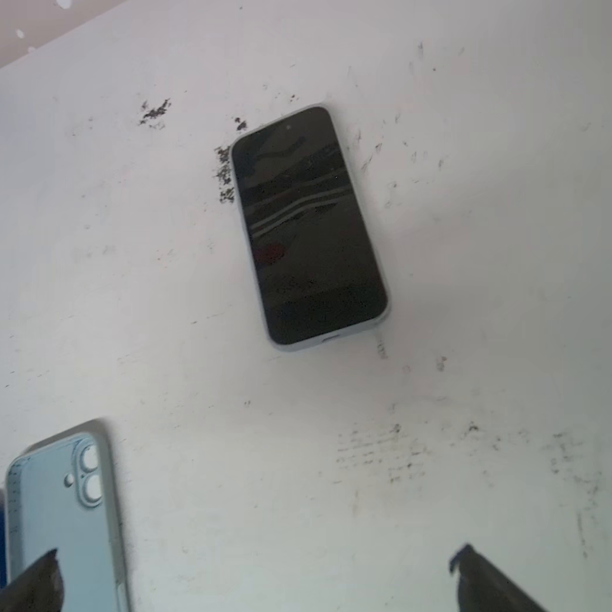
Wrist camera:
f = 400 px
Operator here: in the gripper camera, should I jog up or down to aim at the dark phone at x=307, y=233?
Up
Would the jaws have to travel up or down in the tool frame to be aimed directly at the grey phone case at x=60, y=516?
Down
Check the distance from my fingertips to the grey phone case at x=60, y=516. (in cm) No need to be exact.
21 centimeters
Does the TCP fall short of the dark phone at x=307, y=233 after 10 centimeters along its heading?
Yes
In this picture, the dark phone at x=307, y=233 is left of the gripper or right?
Right
